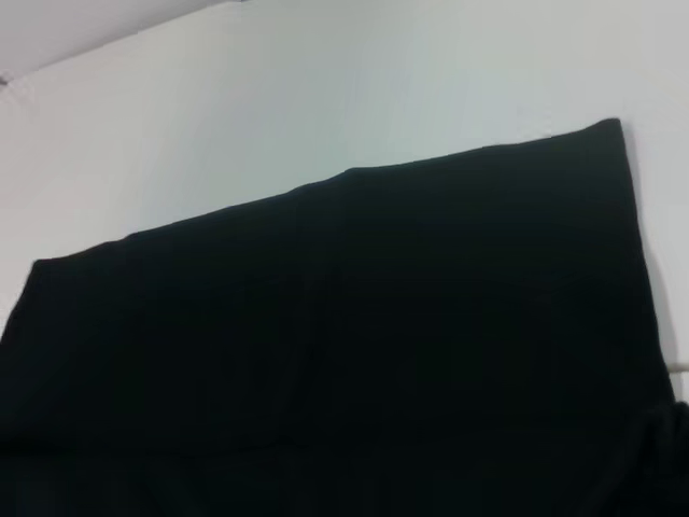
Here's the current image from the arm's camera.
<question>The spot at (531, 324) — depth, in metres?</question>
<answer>It's roughly 0.369 m from the lens.</answer>
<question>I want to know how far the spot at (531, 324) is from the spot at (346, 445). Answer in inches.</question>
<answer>It's about 4.9 in.</answer>
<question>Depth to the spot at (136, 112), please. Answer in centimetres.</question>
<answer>Somewhere near 75.2 cm.</answer>
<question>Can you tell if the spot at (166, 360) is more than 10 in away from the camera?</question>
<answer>Yes.</answer>
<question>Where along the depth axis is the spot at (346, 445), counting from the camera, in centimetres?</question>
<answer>Approximately 37.2 cm.</answer>
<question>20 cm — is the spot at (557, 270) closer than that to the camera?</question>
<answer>No.</answer>
